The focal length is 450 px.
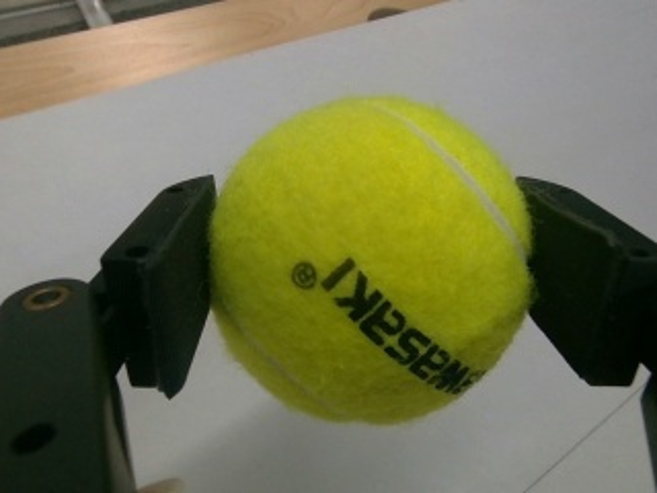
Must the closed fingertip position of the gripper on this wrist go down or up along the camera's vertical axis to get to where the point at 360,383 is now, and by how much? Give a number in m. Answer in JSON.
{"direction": "down", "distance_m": 0.032}

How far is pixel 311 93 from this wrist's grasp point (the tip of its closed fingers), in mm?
208

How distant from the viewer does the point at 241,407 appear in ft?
0.594

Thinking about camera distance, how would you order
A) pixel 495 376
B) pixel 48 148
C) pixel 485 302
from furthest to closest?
pixel 48 148 → pixel 495 376 → pixel 485 302

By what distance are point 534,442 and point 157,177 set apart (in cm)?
22.2

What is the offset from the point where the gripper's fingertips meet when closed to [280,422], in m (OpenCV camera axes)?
(-0.026, 0.076, 0.072)

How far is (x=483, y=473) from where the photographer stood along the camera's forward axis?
17.9 cm

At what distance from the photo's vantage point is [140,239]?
81 millimetres

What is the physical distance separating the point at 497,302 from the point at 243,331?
0.052 metres

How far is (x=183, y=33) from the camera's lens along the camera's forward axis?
13.81 inches

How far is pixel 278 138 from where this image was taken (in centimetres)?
9.1

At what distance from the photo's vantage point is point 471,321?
84 mm

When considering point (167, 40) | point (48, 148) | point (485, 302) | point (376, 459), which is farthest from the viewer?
point (167, 40)

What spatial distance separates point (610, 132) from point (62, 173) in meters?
0.349

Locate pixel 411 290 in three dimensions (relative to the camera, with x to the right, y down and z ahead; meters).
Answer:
(0.015, 0.008, 0.081)

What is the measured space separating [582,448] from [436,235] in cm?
16.7

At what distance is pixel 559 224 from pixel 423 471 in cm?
12.8

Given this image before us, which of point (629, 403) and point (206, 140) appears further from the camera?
point (206, 140)

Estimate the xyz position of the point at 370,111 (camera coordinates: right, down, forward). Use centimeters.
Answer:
(0.8, -2.6, 8.7)

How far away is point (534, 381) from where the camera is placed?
8.00 inches

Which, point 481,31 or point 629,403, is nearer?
point 629,403

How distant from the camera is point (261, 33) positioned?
0.362 metres

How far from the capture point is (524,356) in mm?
209

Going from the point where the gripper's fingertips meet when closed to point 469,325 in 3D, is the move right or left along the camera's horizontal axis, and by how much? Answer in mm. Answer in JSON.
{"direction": "right", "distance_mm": 21}

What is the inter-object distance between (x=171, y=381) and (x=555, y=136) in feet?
0.983

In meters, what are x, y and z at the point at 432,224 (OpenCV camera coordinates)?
(0.019, -0.004, 0.080)
